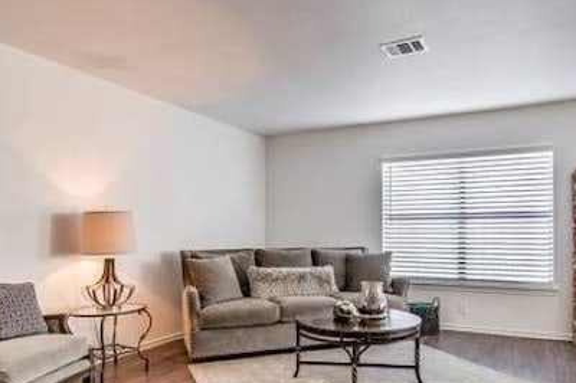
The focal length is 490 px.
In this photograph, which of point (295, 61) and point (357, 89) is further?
point (357, 89)

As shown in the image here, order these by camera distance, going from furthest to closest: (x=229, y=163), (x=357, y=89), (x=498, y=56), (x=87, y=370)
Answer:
(x=229, y=163), (x=357, y=89), (x=498, y=56), (x=87, y=370)

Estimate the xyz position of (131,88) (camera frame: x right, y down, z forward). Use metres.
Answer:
(-1.45, -0.94, 4.63)

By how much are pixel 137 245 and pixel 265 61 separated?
211 centimetres

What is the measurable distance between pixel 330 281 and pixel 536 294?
2188 mm

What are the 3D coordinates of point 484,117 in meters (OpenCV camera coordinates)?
(2.17, -0.81, 5.50)

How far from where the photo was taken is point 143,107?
483 centimetres

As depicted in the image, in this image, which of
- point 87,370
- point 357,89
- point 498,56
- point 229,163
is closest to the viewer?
point 87,370

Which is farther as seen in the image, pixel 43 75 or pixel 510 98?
pixel 510 98

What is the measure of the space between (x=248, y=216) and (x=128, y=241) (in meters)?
2.63

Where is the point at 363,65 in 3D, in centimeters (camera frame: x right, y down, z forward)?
(60, -98, 396)

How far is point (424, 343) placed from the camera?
15.6 feet

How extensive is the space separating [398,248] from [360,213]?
25.2 inches

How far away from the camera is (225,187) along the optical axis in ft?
19.6

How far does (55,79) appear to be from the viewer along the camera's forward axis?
3.96 meters

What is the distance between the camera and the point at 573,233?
4.94m

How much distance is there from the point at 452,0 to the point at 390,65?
110cm

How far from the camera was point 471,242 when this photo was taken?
17.9 feet

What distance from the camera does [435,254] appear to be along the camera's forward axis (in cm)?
566

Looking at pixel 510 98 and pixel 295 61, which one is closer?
pixel 295 61

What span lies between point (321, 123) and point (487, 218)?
2207 millimetres

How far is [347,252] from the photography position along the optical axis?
5.43 metres

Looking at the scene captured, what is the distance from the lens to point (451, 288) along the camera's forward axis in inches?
216
